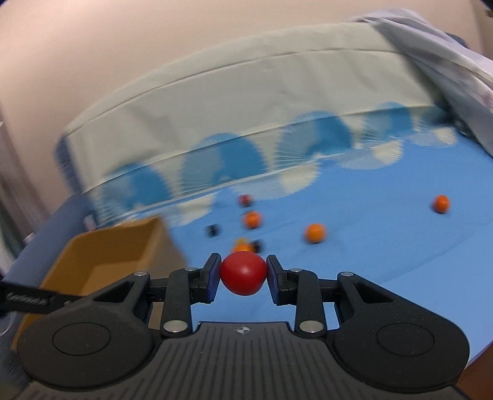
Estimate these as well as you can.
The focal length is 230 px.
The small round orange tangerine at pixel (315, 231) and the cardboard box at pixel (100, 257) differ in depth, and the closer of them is the small round orange tangerine.
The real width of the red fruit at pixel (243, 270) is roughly 2.6 centimetres.
